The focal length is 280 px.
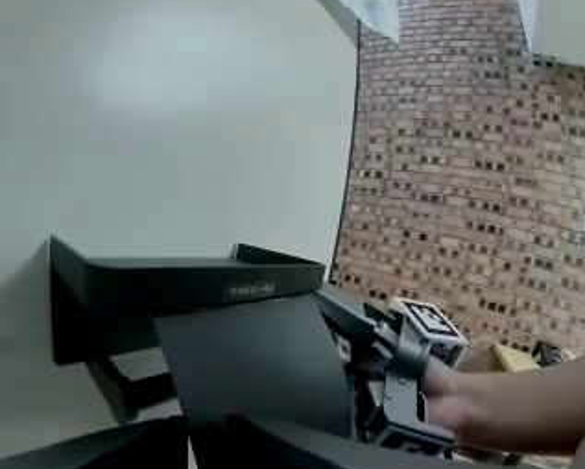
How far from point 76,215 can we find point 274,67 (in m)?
0.26

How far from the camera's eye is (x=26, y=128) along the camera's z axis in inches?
4.68

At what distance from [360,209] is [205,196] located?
84.59 inches

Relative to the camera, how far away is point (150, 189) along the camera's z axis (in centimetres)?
19.7

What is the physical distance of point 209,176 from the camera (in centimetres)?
24.3

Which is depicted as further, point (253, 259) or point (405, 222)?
point (405, 222)

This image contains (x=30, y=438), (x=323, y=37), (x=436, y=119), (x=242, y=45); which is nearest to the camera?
(x=30, y=438)

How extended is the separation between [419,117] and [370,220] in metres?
0.89

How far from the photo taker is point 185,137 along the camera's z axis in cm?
21.8

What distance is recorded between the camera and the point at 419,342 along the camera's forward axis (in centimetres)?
24.3

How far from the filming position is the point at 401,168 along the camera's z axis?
2.18 meters

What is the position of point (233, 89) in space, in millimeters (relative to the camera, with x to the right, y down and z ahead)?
(-49, -140, 255)

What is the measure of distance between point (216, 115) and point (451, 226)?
206.3cm

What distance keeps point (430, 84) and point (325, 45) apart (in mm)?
2241

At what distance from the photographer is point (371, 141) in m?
2.32

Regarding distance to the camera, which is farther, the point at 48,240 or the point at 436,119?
the point at 436,119

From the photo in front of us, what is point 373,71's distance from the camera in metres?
2.37

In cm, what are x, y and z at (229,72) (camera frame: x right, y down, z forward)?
(-5.1, -15.5, 24.9)

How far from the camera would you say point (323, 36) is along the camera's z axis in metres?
0.38

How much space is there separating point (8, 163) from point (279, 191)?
0.861 feet

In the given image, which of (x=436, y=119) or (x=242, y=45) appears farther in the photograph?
(x=436, y=119)

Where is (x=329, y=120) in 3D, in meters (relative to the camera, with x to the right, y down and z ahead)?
(0.056, -0.160, 0.404)

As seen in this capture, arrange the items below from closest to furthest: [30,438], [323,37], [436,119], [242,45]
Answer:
1. [30,438]
2. [242,45]
3. [323,37]
4. [436,119]
